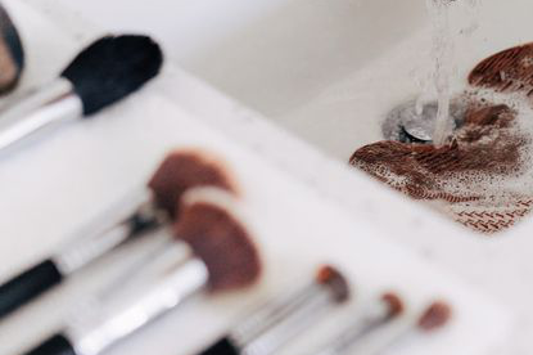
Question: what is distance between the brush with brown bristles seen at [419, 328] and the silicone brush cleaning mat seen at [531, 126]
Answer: 0.383m

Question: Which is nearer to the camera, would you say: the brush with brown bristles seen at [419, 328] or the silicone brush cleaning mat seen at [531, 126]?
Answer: the brush with brown bristles

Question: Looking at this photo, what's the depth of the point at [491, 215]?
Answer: 1.063m

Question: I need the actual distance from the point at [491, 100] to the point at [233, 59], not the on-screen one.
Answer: 0.164m

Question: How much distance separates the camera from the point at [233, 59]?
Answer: 1.130m

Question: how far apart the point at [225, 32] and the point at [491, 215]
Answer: 0.196m

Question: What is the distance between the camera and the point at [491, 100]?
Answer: 1.162m

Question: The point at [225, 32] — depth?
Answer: 1.122m

